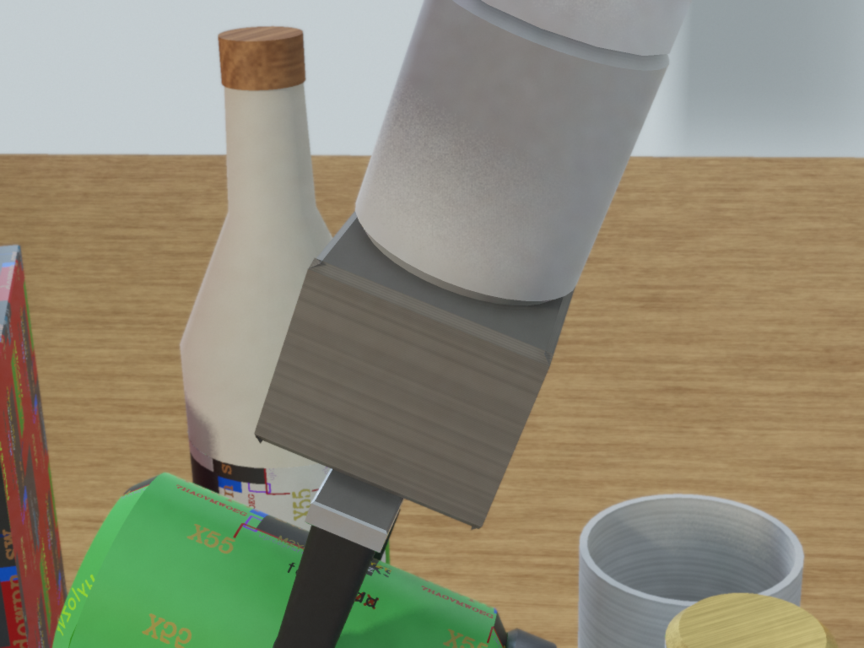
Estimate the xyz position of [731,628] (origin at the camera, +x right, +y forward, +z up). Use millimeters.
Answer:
(94, 454, -95)

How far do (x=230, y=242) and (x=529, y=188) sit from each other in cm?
24.2

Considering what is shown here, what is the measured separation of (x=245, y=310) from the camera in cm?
51.8

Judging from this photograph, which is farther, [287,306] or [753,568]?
[753,568]

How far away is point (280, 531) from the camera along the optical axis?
0.38 metres

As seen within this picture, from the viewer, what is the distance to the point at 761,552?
592mm

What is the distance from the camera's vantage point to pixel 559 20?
28.4cm

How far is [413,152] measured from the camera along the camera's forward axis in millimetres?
305

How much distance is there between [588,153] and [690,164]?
15.337ft

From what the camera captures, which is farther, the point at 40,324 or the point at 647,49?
the point at 40,324

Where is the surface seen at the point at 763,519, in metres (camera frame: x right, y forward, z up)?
(0.134, 0.586, -0.079)

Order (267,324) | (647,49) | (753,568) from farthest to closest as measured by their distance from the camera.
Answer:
1. (753,568)
2. (267,324)
3. (647,49)

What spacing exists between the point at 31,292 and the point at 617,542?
3.44 metres

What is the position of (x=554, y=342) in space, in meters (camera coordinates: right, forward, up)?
(0.026, 0.311, -0.004)

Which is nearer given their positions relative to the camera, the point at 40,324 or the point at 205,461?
the point at 205,461

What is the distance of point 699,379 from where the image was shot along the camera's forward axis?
3.21 meters

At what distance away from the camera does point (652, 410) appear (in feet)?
10.04

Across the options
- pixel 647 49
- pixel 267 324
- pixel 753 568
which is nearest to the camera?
pixel 647 49

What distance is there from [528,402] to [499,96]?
6.4 cm

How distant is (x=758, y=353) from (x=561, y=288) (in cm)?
310.3

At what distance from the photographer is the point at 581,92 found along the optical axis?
29.1 cm

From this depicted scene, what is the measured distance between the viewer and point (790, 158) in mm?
4911

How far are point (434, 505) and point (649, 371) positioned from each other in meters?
2.97
